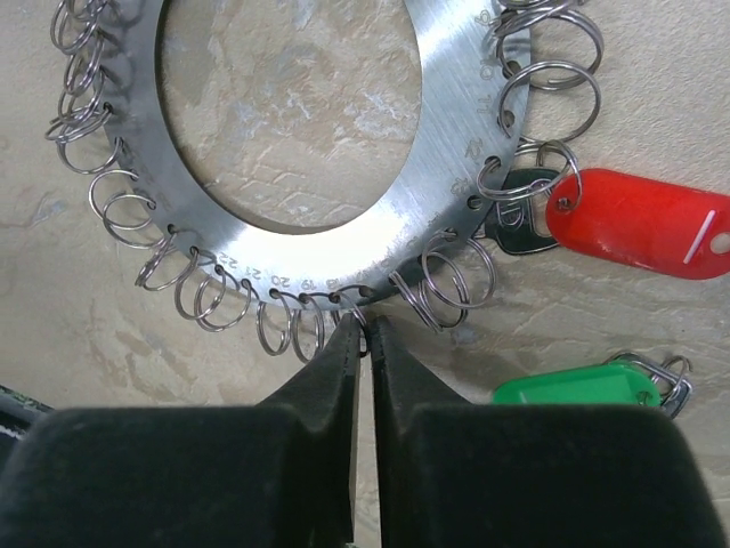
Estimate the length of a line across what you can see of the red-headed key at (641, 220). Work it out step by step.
Real span ≈ 2.2 cm
Endpoints: (632, 265), (650, 180)
Apparent span = √((650 - 632)² + (265 - 180)²) = 87 px
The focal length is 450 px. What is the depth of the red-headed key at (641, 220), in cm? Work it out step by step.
Distance from the camera = focal length · real span / apparent span = 450 · 2.2 / 87 = 11.4 cm
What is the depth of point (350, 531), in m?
0.081
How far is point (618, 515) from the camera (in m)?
0.029
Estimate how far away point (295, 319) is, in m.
0.163
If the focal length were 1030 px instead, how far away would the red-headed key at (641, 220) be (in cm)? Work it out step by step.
Distance from the camera = focal length · real span / apparent span = 1030 · 2.2 / 87 = 26.0 cm
